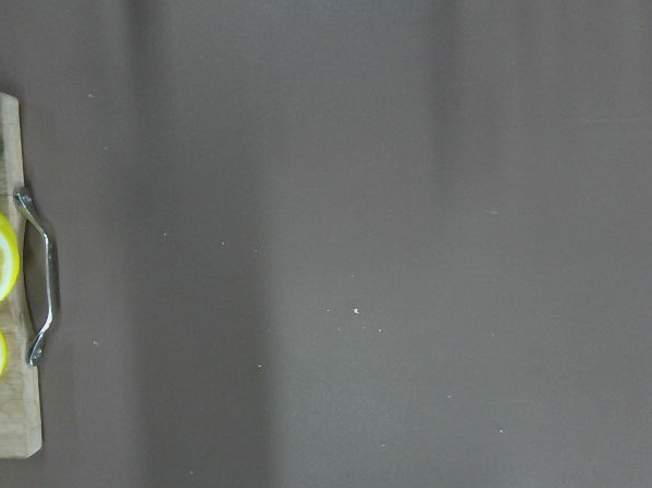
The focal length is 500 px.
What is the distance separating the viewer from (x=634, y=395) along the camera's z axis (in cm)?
32.6

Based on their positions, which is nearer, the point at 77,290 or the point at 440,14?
the point at 440,14

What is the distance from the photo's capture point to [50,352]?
34.2cm

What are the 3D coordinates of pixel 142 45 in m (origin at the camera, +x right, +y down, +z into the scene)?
(-0.119, -0.129, 0.326)

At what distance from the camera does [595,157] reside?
1.039 feet

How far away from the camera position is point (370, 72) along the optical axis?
0.320 m

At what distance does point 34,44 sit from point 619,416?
454mm

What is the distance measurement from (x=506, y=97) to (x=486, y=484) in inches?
9.97

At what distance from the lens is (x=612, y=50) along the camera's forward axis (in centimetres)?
31.2

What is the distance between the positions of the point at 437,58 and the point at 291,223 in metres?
0.140

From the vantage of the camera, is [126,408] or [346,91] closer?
[346,91]

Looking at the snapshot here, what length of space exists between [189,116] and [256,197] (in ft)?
0.222

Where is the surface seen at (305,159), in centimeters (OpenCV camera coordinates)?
(-1.3, -5.5, 32.6)

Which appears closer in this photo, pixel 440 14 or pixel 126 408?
pixel 440 14

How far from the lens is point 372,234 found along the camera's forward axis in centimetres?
32.7

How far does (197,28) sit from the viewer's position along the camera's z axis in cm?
32.3

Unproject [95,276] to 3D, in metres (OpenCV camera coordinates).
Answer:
(-0.155, 0.022, 0.337)

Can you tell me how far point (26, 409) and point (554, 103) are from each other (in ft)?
1.293

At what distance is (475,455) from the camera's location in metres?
0.334

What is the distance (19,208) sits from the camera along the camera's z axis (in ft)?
1.064

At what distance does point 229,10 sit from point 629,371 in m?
0.347
